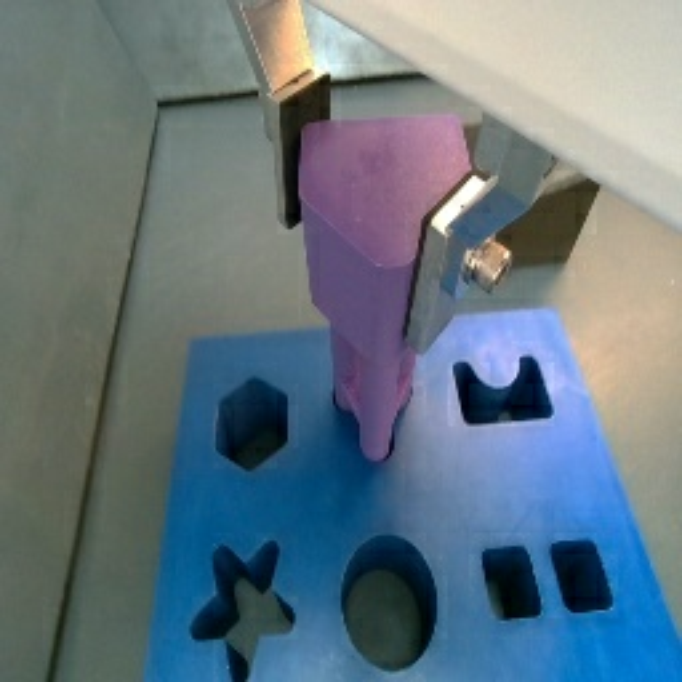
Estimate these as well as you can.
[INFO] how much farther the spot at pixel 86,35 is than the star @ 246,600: 14.6 cm.
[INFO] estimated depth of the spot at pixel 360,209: 13.0 cm.
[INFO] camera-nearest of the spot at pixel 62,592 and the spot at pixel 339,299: The spot at pixel 339,299.
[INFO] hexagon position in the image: 246,419
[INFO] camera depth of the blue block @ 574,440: 21.9 cm.
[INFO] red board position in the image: Not in the image.
